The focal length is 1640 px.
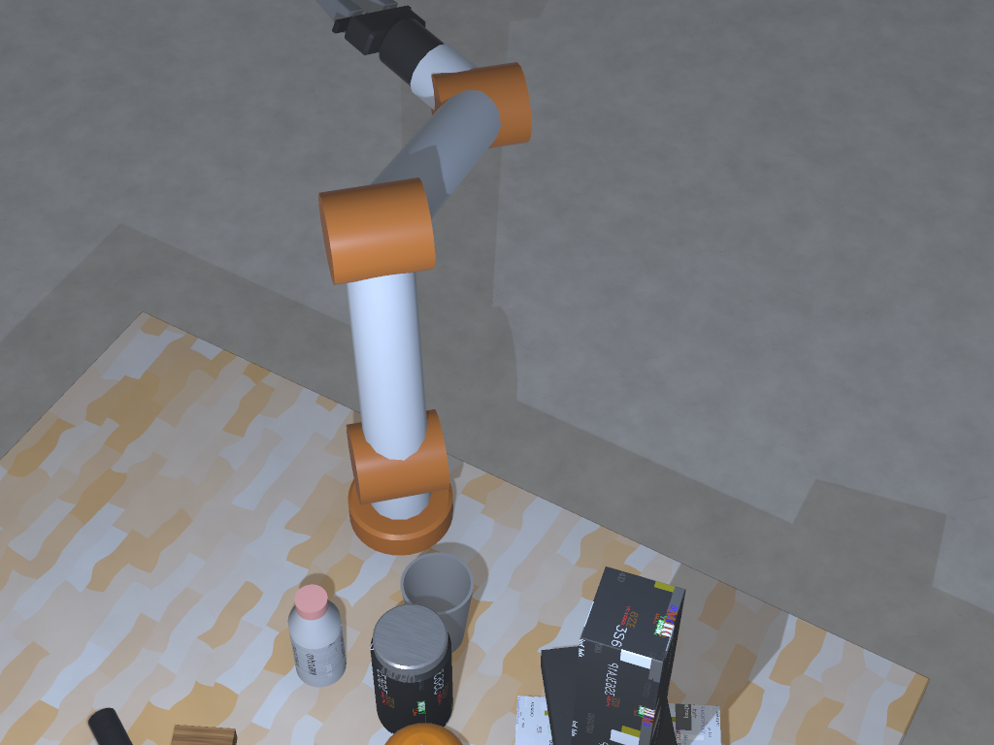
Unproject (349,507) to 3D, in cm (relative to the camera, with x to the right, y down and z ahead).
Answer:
(-14.9, 13.7, 166.2)

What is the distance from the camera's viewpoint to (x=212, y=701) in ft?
5.11

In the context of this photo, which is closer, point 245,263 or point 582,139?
point 245,263

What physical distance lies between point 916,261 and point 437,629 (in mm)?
1604

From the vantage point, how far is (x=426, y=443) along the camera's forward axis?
5.200 feet

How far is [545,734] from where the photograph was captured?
4.937ft

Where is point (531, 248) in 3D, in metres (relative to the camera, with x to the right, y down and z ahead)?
(0.059, -0.212, 2.813)

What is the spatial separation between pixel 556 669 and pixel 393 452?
257mm

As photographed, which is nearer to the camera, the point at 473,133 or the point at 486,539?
the point at 473,133

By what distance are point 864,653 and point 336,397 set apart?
3.943 feet

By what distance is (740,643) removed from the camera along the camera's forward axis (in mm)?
1600

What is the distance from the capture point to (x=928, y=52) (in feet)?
10.35

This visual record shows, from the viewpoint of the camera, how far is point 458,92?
162.1 centimetres

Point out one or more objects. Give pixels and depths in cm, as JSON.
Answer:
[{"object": "bottle", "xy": [316, 637], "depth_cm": 150.1}, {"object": "box", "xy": [626, 661], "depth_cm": 128.4}]

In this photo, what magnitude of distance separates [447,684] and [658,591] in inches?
10.59

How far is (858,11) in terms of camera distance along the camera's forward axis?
10.611 feet

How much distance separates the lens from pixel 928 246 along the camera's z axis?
2.82 m

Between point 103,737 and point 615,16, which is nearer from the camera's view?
point 103,737
